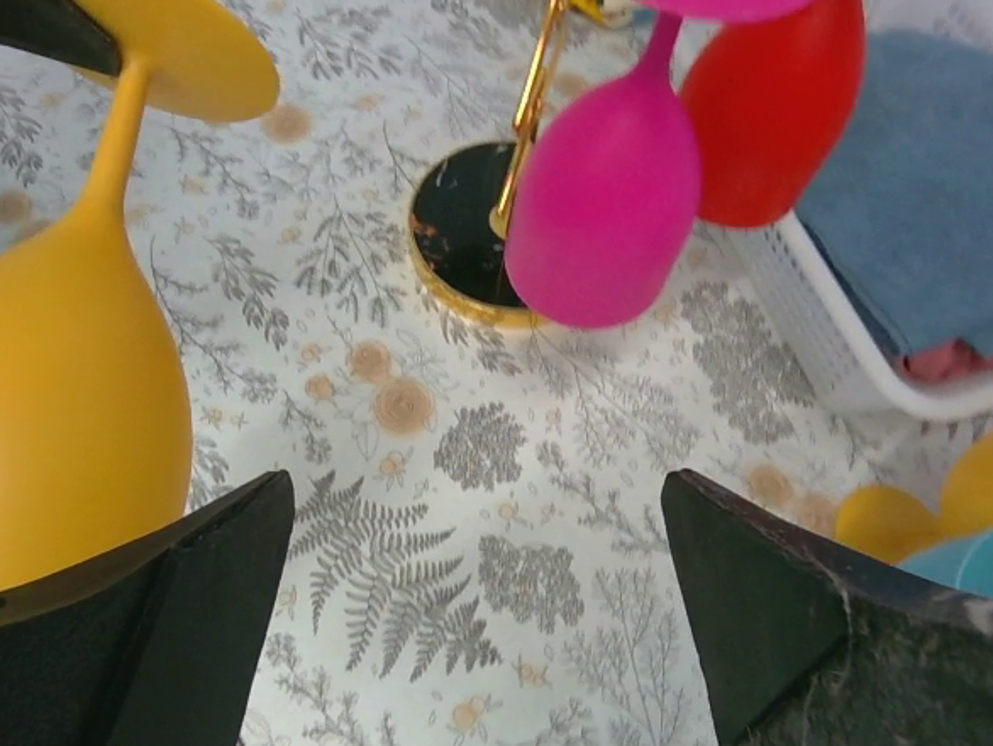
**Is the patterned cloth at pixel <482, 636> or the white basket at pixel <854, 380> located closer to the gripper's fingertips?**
the patterned cloth

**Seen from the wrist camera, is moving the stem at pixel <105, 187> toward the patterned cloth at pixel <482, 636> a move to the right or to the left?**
right

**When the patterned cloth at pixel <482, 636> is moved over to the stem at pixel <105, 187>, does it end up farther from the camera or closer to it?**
closer

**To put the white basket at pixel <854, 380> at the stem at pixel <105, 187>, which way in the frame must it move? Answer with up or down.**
up

